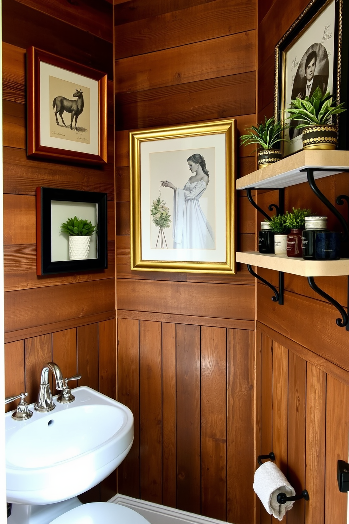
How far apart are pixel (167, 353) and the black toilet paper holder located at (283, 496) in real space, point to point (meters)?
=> 0.81
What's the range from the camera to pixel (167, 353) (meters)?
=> 2.37
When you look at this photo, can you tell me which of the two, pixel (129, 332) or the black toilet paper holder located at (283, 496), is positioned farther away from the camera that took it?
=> pixel (129, 332)
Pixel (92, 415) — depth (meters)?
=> 2.09
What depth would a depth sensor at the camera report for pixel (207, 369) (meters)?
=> 2.29
